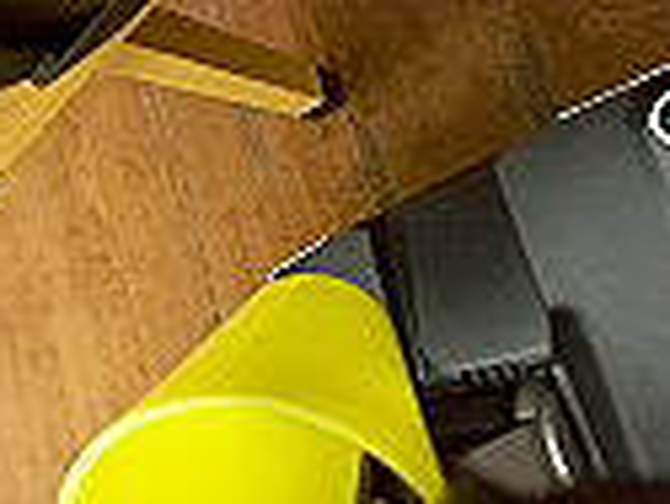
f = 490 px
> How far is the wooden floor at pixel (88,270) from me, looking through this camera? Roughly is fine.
Roughly 1804 millimetres
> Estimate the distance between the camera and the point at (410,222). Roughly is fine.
Roughly 665 millimetres
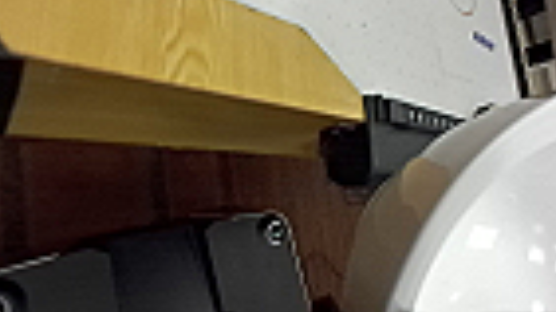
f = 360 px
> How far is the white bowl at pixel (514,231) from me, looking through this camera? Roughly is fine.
Roughly 145 millimetres
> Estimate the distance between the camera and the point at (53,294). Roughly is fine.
Roughly 572 millimetres
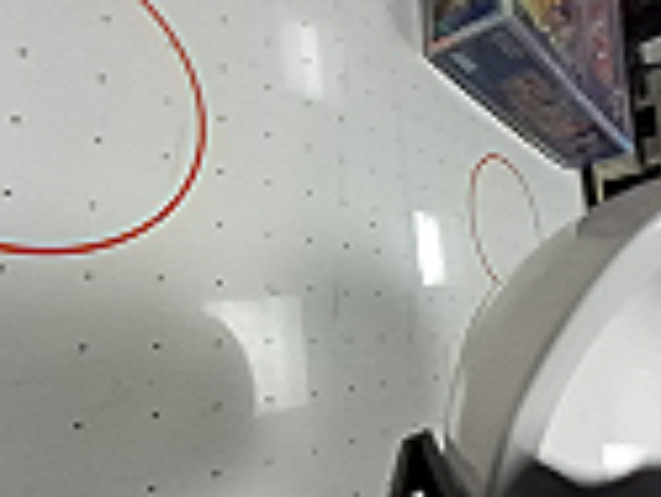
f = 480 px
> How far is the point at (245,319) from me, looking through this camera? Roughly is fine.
Roughly 218 millimetres
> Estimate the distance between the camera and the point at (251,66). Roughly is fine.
Roughly 246 millimetres
